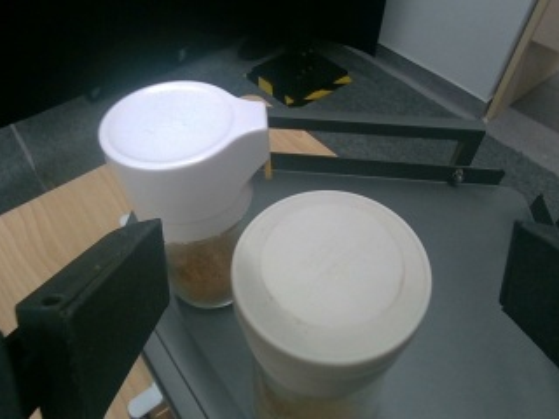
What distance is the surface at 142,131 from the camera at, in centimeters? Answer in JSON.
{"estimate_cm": 15.7}

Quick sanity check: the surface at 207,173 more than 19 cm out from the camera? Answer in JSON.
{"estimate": false}

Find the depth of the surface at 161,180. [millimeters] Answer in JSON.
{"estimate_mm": 150}

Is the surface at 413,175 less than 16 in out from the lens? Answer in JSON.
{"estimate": true}

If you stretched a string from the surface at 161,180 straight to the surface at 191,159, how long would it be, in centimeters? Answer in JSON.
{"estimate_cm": 1.4}

